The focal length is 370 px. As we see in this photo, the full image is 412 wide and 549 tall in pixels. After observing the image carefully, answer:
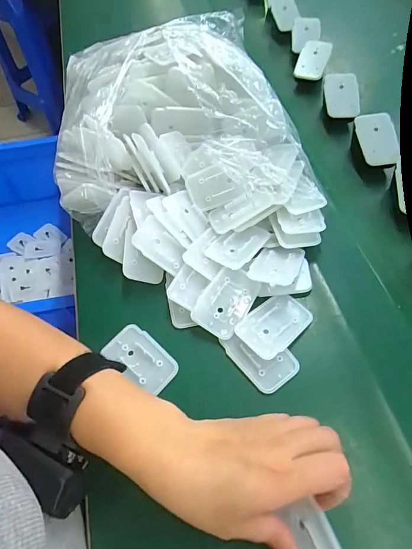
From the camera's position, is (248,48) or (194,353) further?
(248,48)

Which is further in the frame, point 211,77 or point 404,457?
point 211,77

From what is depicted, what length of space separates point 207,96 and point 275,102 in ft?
0.237

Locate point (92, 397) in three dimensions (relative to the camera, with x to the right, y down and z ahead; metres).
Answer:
(-0.075, 0.081, 0.241)

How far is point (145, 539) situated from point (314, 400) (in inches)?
6.44

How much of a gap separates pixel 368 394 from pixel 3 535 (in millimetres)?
268

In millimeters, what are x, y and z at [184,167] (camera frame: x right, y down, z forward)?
(-23, -117, 396)

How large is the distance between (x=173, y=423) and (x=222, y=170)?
9.98 inches

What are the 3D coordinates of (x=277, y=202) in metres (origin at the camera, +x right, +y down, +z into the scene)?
(0.072, -0.072, 0.367)

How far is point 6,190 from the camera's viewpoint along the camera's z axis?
29.93 inches

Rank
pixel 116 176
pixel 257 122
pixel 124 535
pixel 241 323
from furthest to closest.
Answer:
pixel 116 176
pixel 257 122
pixel 241 323
pixel 124 535

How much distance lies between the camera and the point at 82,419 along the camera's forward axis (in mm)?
237

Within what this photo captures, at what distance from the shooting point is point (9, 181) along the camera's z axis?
746mm

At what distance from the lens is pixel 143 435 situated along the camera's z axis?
22.8 cm

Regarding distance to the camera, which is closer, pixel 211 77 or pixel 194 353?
pixel 194 353

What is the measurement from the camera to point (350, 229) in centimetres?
39.6

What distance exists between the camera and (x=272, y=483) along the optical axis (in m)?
0.213

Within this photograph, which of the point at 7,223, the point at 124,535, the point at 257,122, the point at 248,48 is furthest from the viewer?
the point at 7,223

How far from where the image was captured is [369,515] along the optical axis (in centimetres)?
25.8

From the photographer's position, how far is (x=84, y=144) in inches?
14.88

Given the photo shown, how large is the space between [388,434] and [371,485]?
1.62 inches

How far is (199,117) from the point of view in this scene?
39.7 centimetres

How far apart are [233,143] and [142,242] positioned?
14.0 centimetres
